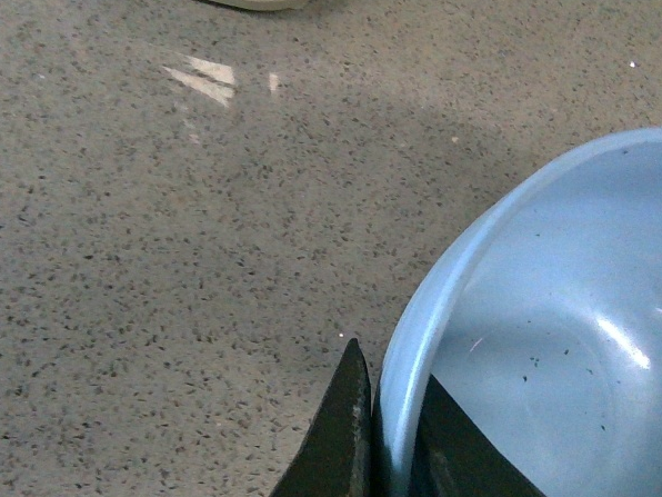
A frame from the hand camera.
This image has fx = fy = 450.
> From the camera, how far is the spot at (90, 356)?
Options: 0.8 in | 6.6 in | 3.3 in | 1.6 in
6.6 in
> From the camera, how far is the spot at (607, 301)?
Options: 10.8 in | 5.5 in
5.5 in
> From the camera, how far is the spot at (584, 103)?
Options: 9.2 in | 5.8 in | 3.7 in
9.2 in
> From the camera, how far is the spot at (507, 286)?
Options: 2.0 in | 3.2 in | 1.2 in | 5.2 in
5.2 in
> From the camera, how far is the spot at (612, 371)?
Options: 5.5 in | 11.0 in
5.5 in
